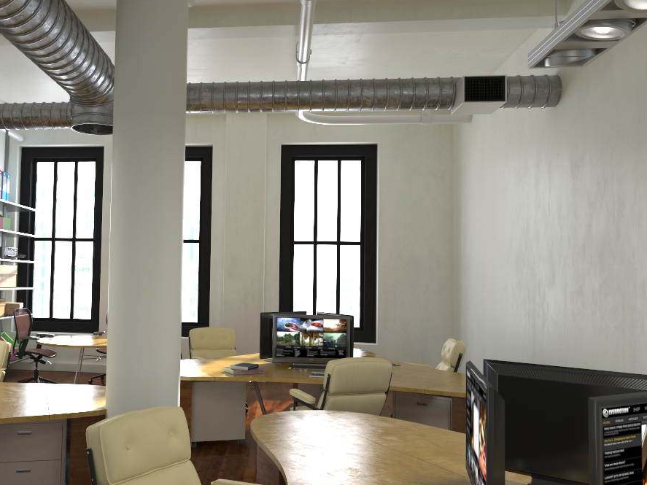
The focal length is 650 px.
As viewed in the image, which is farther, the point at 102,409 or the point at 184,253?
the point at 184,253

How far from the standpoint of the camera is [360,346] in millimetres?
10861

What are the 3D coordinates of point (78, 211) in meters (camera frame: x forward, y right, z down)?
(16.29, -6.42, -0.82)

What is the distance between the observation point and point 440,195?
1108 cm

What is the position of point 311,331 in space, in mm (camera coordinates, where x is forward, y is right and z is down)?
(6885, -128, 932)

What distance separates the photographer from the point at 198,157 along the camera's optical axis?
11131mm

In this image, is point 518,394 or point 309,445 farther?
point 309,445

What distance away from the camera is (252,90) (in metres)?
6.83

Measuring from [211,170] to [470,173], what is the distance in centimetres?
413

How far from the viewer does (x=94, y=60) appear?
209 inches

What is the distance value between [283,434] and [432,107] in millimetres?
4294

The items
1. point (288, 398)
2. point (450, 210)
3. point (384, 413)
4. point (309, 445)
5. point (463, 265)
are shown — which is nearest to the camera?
point (309, 445)

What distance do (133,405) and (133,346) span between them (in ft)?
1.29

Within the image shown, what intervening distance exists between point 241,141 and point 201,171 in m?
1.00

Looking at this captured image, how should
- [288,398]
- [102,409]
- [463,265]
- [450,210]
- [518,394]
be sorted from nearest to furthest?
[518,394] < [102,409] < [288,398] < [463,265] < [450,210]

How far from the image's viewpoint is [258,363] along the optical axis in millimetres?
7042

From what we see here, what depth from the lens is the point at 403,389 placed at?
5911mm

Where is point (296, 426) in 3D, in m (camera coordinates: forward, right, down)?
(4.10, -0.17, 1.15)

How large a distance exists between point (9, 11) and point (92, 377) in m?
6.79

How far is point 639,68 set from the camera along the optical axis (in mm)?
5609

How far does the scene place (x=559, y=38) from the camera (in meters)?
3.59

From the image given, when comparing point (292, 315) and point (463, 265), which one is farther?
point (463, 265)

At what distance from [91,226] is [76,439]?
13117 mm
